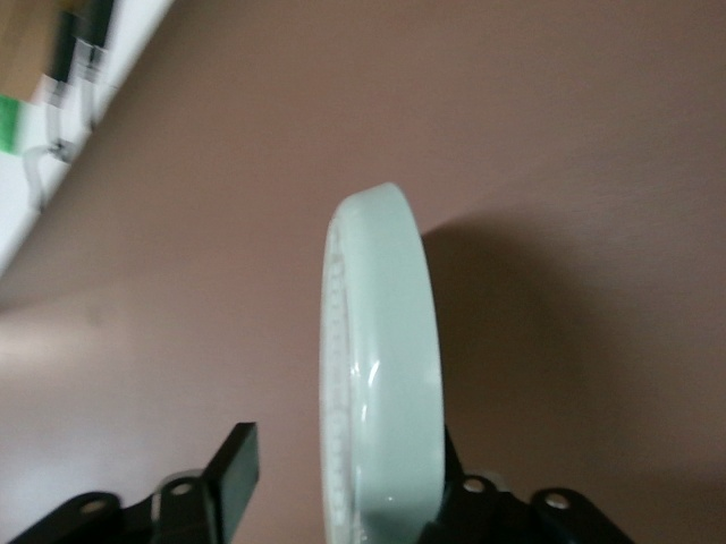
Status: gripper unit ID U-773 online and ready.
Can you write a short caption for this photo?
A glossy, pale dish seen edge-on beside a black gripper.
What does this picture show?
A pale, glossy, round dish-like object stands on edge near black gripper jaws, over a plain brownish surface.
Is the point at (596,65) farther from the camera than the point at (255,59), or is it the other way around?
The point at (255,59) is the farther one.
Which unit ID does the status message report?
U-773
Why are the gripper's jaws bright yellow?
They aren't yellow; they're black.
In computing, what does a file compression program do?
It encodes files so that they take up less storage space.
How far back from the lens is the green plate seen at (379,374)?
Estimated at 0.118 metres.
